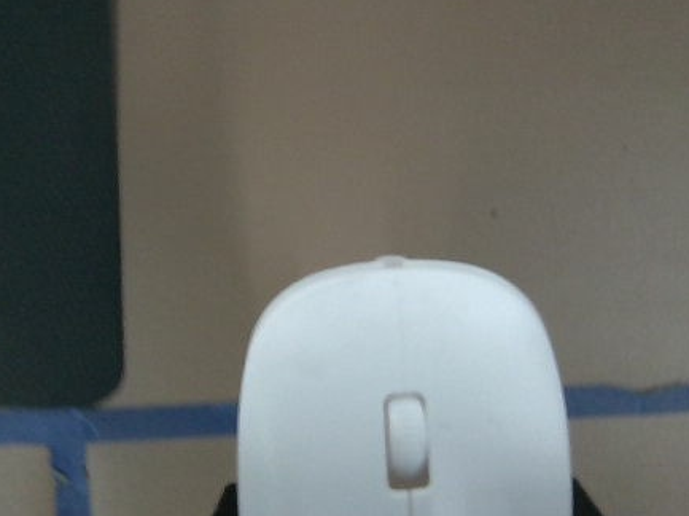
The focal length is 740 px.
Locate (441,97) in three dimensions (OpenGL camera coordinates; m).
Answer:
(0.026, 0.042, -0.196)

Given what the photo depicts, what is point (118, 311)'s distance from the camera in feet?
0.65

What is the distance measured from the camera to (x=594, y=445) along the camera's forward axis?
0.22 m

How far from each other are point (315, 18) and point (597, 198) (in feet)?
0.30

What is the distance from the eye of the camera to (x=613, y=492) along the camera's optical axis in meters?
0.22

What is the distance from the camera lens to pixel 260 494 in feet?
0.45

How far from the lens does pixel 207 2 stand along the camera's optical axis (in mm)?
187

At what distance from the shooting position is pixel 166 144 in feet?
0.63

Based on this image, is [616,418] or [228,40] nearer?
[228,40]

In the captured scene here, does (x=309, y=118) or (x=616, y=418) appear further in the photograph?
(x=616, y=418)

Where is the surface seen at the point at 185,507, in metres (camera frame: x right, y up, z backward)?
(-0.045, -0.071, -0.210)

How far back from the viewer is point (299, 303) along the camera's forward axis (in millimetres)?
135

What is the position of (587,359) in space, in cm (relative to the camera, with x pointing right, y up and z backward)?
(7.0, -2.9, -21.2)

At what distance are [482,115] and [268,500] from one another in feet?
0.38

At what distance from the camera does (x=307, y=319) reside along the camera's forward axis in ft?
0.44

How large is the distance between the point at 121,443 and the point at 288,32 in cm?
12.0

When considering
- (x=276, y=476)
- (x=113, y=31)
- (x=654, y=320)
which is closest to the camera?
(x=276, y=476)

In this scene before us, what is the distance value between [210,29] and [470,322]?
0.10 m

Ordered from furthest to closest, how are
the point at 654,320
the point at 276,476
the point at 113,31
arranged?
the point at 654,320
the point at 113,31
the point at 276,476

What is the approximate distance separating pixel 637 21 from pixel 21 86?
0.16m

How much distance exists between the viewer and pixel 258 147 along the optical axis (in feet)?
0.64

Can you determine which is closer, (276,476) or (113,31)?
(276,476)

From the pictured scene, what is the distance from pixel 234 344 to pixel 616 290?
0.11 m
